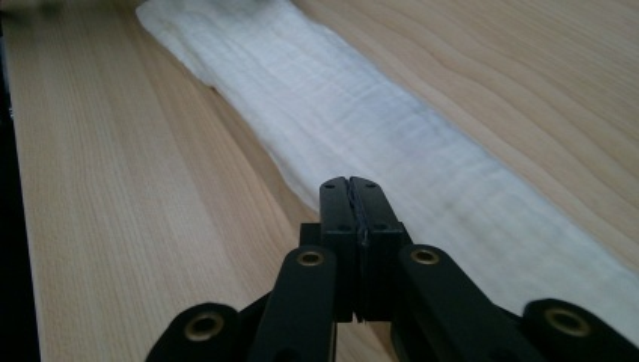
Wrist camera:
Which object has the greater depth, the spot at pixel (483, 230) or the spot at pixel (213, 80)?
My answer is the spot at pixel (213, 80).
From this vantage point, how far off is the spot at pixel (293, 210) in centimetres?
It's 14.7 centimetres away.
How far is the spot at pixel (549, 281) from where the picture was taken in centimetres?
The depth is 12.1 centimetres.
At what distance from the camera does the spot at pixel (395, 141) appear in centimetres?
Estimated at 15.6 centimetres.
